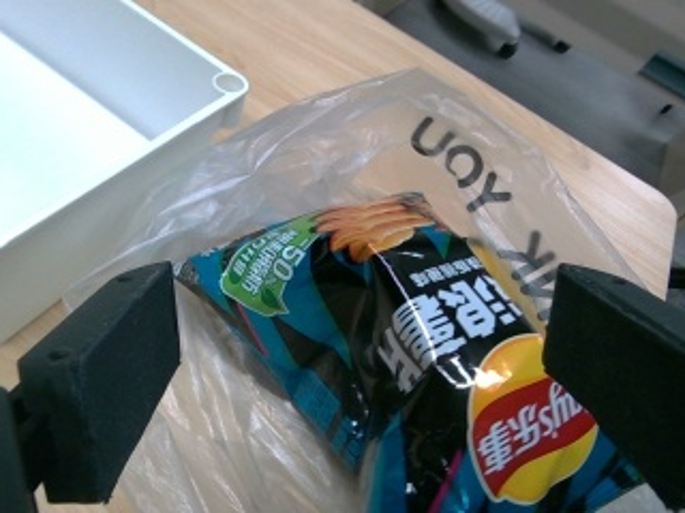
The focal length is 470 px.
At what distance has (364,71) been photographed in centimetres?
42.9

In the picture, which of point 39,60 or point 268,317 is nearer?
point 268,317

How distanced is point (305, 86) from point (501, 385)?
31.2 cm

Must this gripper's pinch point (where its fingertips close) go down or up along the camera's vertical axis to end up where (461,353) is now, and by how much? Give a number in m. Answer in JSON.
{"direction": "down", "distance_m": 0.026}

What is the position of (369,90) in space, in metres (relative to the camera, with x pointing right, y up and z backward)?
(0.014, 0.090, -0.252)

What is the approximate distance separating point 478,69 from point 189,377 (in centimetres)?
172.2

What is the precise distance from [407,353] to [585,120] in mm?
1838

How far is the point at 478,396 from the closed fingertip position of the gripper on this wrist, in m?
0.070

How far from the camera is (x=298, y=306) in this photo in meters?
0.203

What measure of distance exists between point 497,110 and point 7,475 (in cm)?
48.4

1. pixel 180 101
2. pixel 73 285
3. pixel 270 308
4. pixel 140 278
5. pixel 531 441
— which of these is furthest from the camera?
pixel 180 101

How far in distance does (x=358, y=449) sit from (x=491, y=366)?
8.3cm

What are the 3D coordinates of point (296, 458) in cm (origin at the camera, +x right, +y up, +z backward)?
(-2.3, -10.0, -22.8)

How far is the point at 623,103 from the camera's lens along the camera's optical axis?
1.869 m

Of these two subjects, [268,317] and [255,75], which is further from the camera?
[255,75]

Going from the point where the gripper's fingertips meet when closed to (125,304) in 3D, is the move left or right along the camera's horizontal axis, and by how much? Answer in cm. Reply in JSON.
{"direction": "left", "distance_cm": 4.0}

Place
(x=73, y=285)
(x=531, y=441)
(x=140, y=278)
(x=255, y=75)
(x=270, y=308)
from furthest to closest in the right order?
(x=255, y=75) > (x=73, y=285) > (x=270, y=308) > (x=531, y=441) > (x=140, y=278)

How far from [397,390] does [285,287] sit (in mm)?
63

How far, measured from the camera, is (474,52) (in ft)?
5.705

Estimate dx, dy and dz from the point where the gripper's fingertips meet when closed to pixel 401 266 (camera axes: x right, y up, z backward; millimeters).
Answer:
(19, 3, -65)

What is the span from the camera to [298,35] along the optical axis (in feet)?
1.408

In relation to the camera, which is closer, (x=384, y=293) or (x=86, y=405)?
(x=86, y=405)

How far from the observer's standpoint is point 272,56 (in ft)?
1.312

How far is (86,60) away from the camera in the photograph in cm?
29.7

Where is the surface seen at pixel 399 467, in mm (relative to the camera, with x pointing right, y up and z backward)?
(19, -72, -160)

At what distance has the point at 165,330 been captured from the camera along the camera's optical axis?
3.56 inches

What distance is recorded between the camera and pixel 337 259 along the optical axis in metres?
0.189
